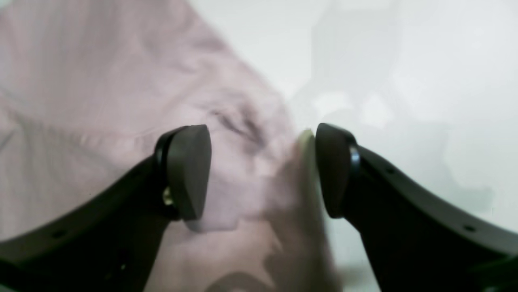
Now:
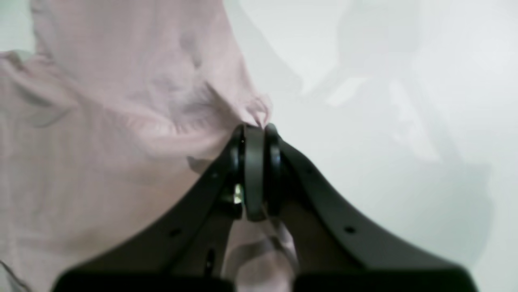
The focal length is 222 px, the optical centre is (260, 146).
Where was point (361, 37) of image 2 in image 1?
out of view
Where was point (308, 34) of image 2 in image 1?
out of view
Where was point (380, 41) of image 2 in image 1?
out of view
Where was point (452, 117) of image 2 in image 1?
out of view
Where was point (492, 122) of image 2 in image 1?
out of view
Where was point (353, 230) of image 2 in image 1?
on the gripper
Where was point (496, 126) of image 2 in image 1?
out of view
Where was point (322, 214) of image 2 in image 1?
on the gripper
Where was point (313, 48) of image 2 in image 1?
out of view
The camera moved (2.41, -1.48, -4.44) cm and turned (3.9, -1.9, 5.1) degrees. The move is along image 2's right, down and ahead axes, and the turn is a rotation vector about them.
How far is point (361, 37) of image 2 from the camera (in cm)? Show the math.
Match in image 1: out of view, so can't triangulate
Depth by eye ≈ 15.7 cm
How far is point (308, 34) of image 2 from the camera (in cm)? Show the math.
Match in image 1: out of view, so can't triangulate
Depth by eye ≈ 16.4 cm
